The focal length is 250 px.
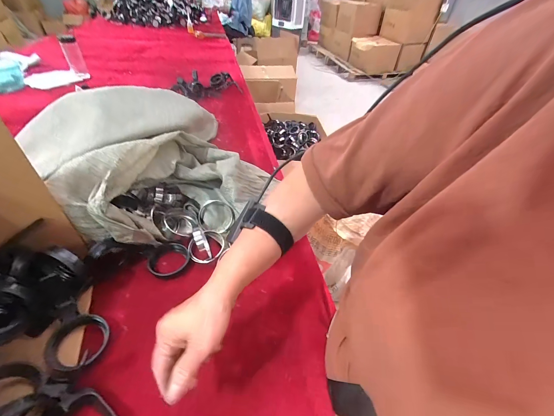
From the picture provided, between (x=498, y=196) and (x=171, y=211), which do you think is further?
(x=171, y=211)

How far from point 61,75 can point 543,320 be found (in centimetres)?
192.3

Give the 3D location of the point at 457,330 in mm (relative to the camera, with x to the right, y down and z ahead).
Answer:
(110, 75, 152)

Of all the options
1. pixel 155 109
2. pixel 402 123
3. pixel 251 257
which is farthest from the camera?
pixel 155 109

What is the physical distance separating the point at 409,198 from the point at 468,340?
0.360ft

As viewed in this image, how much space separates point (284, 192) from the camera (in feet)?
1.001

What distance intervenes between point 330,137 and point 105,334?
0.418 m

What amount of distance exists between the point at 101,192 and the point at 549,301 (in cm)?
48.6

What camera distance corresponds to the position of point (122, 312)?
39.7 centimetres

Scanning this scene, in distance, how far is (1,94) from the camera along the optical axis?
3.522 ft

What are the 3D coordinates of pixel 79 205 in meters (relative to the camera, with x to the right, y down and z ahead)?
(-0.309, -0.004, 0.388)

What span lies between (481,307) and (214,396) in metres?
0.329

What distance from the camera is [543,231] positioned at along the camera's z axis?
0.132 meters

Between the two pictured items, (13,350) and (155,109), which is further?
(155,109)

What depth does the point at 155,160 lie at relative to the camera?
1.604ft

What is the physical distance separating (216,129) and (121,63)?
4.401 ft

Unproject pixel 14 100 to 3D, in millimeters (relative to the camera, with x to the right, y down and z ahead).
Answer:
(-1126, -459, 1065)

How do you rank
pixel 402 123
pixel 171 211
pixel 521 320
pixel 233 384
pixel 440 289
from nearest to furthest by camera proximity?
1. pixel 521 320
2. pixel 440 289
3. pixel 402 123
4. pixel 233 384
5. pixel 171 211

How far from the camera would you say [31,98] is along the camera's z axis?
1.078 meters

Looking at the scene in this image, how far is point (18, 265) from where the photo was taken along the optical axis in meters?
0.358

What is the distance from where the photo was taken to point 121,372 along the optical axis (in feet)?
1.109

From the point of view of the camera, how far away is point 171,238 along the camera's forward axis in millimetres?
482

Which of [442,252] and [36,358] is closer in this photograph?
[442,252]
